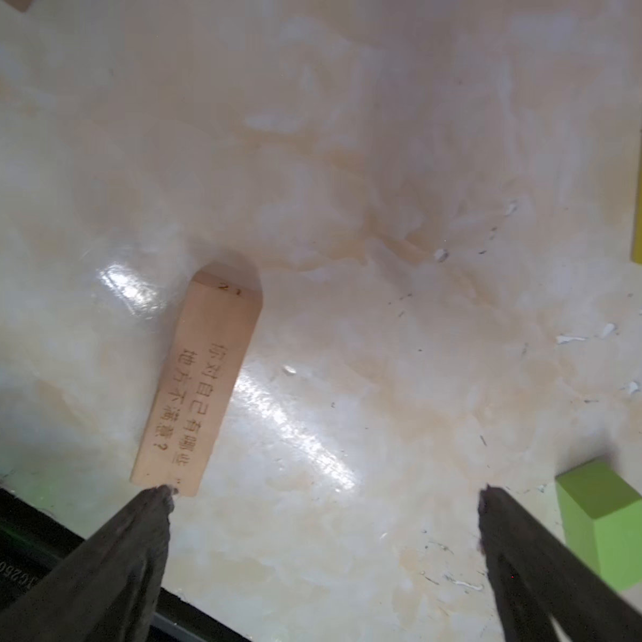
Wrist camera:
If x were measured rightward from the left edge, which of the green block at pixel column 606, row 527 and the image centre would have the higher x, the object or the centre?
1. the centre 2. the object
2
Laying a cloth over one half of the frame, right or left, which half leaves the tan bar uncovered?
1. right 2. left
1
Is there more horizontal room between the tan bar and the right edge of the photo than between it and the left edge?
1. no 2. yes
2
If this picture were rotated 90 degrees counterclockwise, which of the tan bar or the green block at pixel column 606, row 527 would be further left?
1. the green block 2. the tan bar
2
